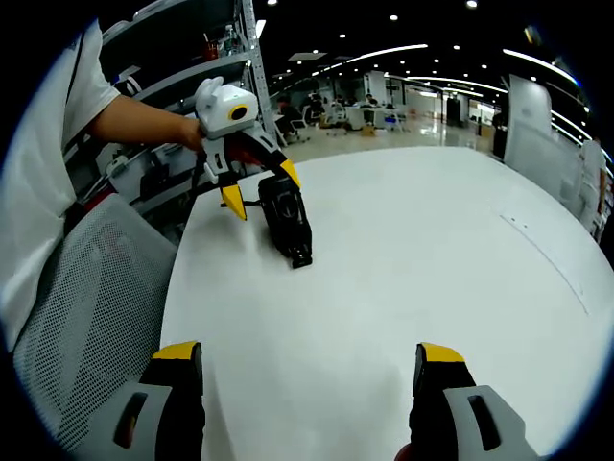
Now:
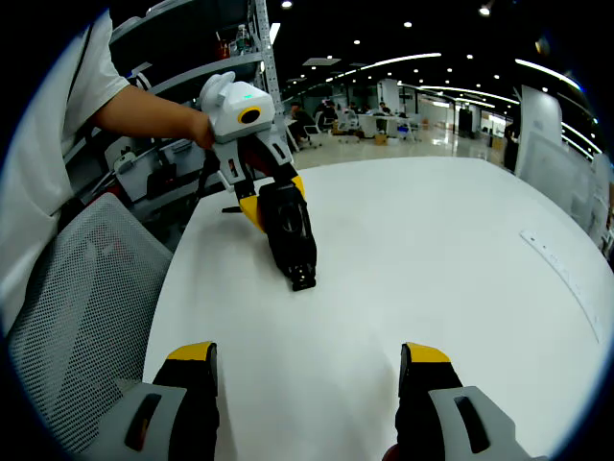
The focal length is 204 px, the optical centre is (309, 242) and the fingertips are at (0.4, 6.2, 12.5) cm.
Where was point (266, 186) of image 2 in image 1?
[265, 179]
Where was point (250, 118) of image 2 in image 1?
[239, 115]
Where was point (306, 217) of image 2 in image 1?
[301, 204]
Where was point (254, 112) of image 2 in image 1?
[242, 109]
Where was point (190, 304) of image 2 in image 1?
[197, 297]
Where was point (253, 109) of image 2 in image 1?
[241, 106]
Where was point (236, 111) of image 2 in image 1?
[226, 109]
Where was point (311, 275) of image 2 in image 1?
[308, 254]
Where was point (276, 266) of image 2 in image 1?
[277, 249]
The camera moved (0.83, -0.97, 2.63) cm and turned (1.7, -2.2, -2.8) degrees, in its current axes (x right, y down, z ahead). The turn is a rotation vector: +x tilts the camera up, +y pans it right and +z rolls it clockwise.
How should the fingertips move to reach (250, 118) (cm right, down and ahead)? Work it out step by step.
Same point in image 1: (239, 115)
Lens distortion: too large to triangulate
Depth by eye ≈ 19.9 cm
Right of the camera ≈ -6.9 cm
Down from the camera ≈ -14.5 cm
Offset = (right, down, depth) - fingertips = (-6.9, -14.5, 19.9) - (0.4, 6.2, 12.5) = (-7.3, -20.7, 7.4) cm
If I closed now, would that point be between the fingertips? no
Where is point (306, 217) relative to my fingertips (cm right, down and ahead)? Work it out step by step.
Same point in image 1: (301, 204)
Lens distortion: small
Corrected for the turn = (301, 204) rotated by (-1.7, 2.2, 2.8) degrees = (311, 210)
Parallax in y = 210 - 217 = -7 px, too small to triangulate
Depth by eye ≈ 22.1 cm
Right of the camera = (x - centre x) * depth / focal length = (306 - 309) * 22.1 / 204 = -0.3 cm
Down from the camera = (y - centre y) * depth / focal length = (217 - 242) * 22.1 / 204 = -2.7 cm
Offset = (right, down, depth) - fingertips = (-0.3, -2.7, 22.1) - (0.4, 6.2, 12.5) = (-0.7, -8.9, 9.6) cm
If I closed now, would that point be between the fingertips? no
